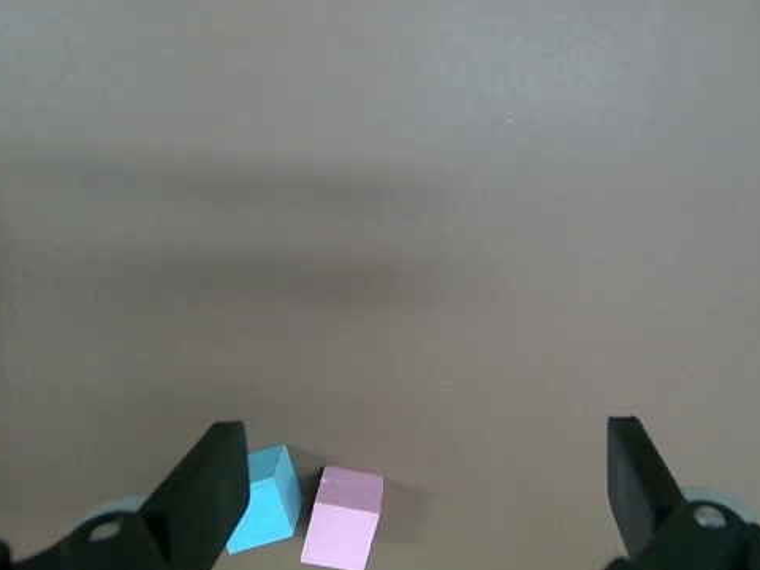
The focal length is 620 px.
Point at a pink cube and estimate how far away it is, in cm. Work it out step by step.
Position in the image: (347, 502)
Edges: (312, 511), (376, 528)
Size in pixels = sqrt((376 - 312)^2 + (528 - 511)^2) = 66 px
Physical size: about 6.0 cm
Depth = focal length * physical size / size in pixels = 620 * 6.0 / 66 = 56.4 cm
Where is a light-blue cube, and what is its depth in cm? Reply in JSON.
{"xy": [273, 509], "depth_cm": 54.3}
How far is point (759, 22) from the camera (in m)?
0.561
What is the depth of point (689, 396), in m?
0.612
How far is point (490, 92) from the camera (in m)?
0.553
